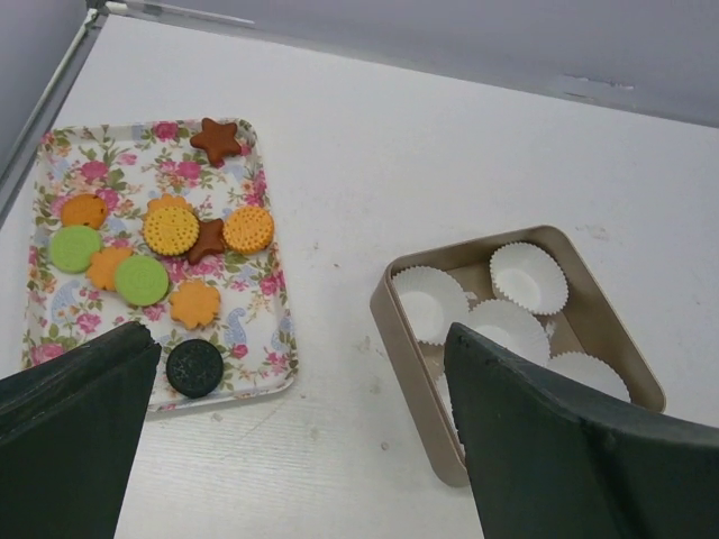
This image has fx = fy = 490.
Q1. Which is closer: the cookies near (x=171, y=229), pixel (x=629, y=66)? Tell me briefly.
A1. The cookies near (x=171, y=229).

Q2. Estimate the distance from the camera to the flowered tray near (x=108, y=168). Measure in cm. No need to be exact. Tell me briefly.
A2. Approximately 46cm.

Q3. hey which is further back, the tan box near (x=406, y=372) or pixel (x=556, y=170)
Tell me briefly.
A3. Pixel (x=556, y=170) is deeper.

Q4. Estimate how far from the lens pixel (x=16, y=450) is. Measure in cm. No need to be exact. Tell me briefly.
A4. Looks like 8cm.

